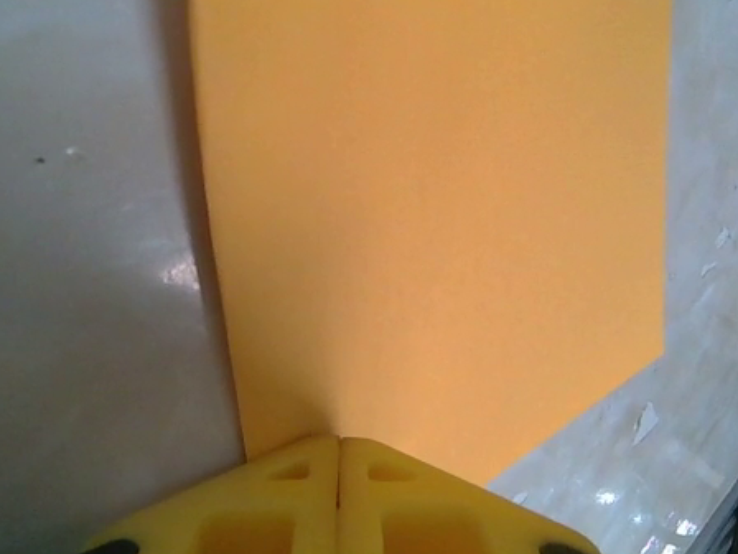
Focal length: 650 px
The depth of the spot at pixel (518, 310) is 11.7 cm.
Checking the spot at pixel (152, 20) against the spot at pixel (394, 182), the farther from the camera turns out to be the spot at pixel (394, 182).
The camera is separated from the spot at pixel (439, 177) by 9.0 cm.
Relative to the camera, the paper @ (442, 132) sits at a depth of 8.8 cm.
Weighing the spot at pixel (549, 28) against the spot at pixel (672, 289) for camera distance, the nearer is the spot at pixel (549, 28).
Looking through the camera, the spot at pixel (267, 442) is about 8.4 cm away.
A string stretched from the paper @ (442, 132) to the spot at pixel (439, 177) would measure 0.6 cm.
